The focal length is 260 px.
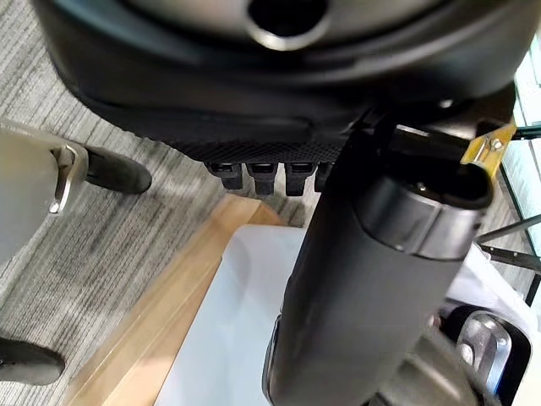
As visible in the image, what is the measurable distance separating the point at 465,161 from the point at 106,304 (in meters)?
0.62

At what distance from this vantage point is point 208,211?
0.57 m

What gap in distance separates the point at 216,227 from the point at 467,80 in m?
0.48

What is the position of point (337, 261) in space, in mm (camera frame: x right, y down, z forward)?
(14, 13, 67)

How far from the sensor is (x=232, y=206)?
1.671 ft

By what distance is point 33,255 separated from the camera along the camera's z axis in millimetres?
444

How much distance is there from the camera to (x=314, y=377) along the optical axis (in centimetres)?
8.6

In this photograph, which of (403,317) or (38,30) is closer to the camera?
(403,317)

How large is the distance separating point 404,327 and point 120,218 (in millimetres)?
552

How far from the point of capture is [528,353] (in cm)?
36.9

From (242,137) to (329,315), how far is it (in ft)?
0.18

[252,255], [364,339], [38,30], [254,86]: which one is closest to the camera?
[254,86]

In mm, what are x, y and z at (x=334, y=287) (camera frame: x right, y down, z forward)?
(14, 20, 69)

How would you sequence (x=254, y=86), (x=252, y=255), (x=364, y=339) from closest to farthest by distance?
(x=254, y=86)
(x=364, y=339)
(x=252, y=255)

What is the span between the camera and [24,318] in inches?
17.71

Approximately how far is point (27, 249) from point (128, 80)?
574mm

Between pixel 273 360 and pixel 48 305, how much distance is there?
57.0 cm

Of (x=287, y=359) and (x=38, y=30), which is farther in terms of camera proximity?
(x=38, y=30)

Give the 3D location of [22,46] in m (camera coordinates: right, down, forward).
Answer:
(-0.436, -0.278, 0.417)

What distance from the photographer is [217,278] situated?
0.40m

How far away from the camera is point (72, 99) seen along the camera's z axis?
456mm

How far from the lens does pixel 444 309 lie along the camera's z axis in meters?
0.38

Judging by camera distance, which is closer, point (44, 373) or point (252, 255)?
point (252, 255)
